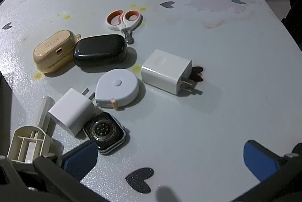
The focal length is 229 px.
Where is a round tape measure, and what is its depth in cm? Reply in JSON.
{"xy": [117, 91], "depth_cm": 26.7}
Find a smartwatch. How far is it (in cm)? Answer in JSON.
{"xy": [105, 133], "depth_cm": 23.6}
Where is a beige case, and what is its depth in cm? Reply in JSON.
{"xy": [54, 52], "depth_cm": 29.0}
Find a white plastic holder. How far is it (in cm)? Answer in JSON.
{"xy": [28, 144], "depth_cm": 22.0}
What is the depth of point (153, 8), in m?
0.421
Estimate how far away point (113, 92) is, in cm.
26.6
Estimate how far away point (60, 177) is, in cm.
6.6
